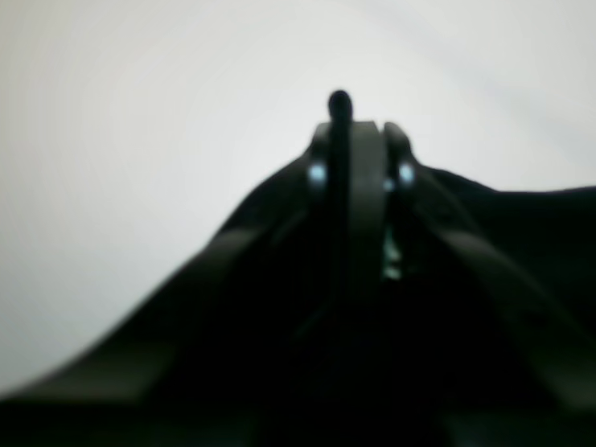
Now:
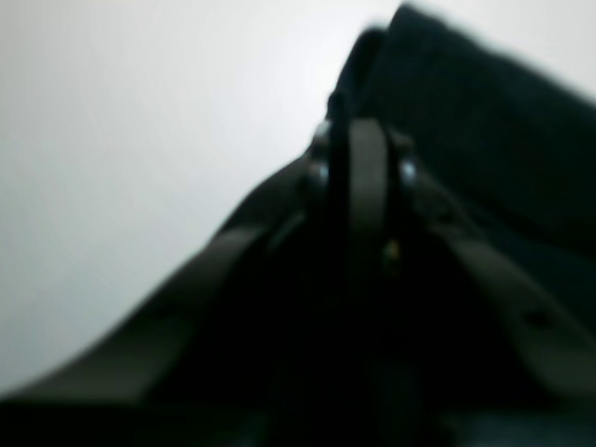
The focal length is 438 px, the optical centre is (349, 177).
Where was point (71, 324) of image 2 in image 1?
out of view
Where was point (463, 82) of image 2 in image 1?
out of view
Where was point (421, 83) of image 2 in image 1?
out of view
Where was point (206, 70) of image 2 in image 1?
out of view
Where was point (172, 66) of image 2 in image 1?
out of view
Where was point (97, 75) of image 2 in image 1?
out of view
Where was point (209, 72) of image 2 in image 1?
out of view
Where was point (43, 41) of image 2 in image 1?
out of view
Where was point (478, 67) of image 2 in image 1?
out of view
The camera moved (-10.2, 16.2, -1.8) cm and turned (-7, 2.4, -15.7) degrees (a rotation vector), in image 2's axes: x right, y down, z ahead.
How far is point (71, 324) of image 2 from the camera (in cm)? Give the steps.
In image 1: out of view, so can't triangulate
Estimated depth ~ 13.5 cm
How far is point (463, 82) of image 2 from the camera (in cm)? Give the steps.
In image 1: out of view, so can't triangulate
Estimated depth ~ 17.5 cm
